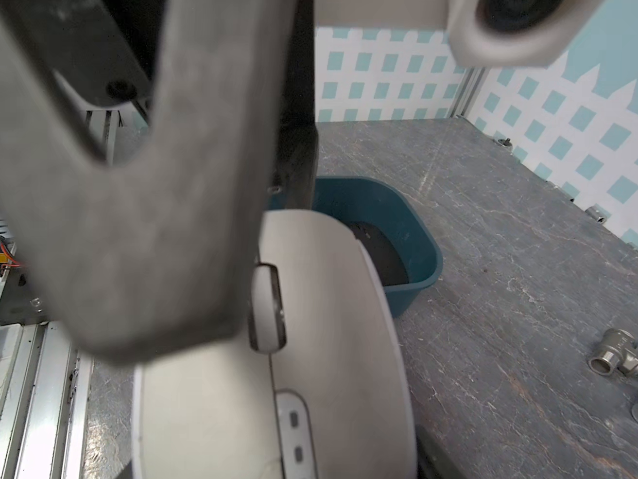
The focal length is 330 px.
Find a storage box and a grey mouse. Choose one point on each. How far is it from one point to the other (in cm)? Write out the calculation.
Storage box: at (379, 210), depth ≈ 41.5 cm
Grey mouse: at (272, 417), depth ≈ 6.8 cm
Gap in the image plane ≈ 15.5 cm
Depth gap = 41.5 − 6.8 = 34.7 cm
Straight-line distance = √(gap in the image plane² + depth gap²) = √(15.5² + 34.7²) = 38.0 cm
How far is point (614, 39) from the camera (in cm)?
50.7
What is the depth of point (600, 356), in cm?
33.0
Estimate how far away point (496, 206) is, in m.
0.518
